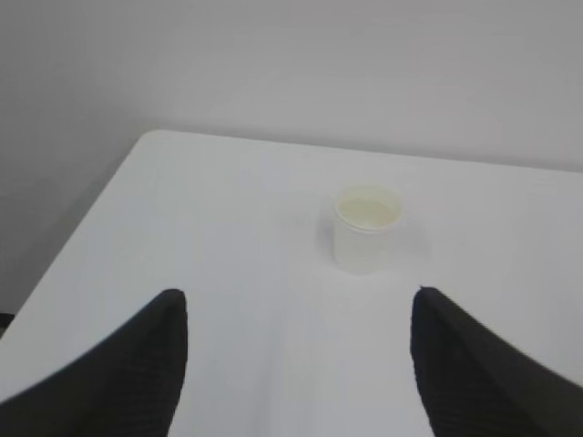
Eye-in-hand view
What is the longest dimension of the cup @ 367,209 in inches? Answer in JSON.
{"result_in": 3.9}

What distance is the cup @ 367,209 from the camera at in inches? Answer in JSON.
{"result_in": 19.4}

